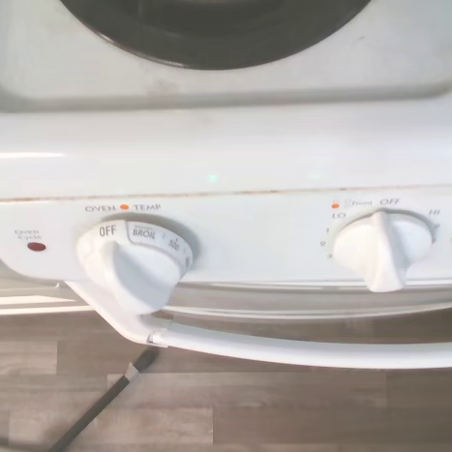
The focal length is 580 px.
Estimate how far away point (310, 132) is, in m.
0.26
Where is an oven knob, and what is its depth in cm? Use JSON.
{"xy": [135, 265], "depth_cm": 29.6}
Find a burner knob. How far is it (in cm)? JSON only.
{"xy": [381, 250], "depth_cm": 28.7}
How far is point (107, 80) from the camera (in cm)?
27.6
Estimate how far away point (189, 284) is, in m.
0.37
